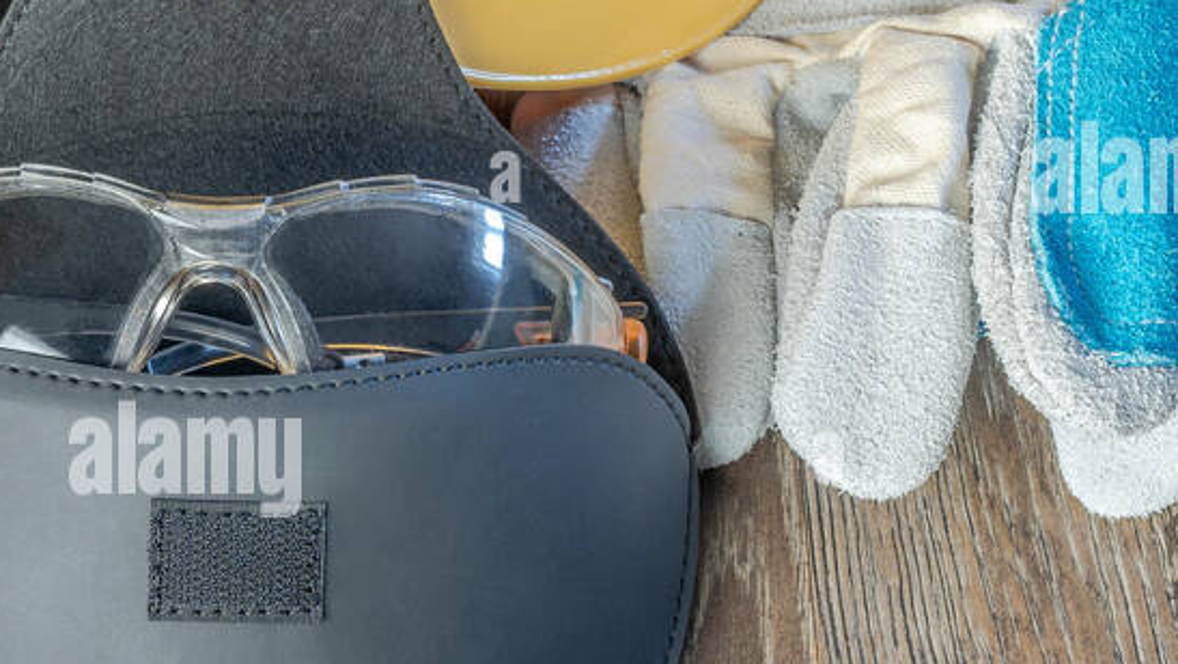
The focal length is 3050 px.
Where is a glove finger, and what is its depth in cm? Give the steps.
Location: (877, 259)
Opposite edges: (860, 496), (888, 31)
Apparent size = sqrt((888 - 860)**2 + (496 - 31)**2) = 466 px
True size ~ 8.4 cm
Depth = focal length * true size / apparent size = 3050 * 8.4 / 466 = 55.0 cm
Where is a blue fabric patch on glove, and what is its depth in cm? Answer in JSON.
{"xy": [1120, 145], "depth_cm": 55.1}
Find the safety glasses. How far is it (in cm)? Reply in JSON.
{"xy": [216, 277], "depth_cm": 53.8}
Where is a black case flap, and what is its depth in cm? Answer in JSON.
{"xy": [220, 568], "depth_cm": 50.0}
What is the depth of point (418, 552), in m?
0.504
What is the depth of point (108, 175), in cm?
54.8
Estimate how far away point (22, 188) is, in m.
0.538
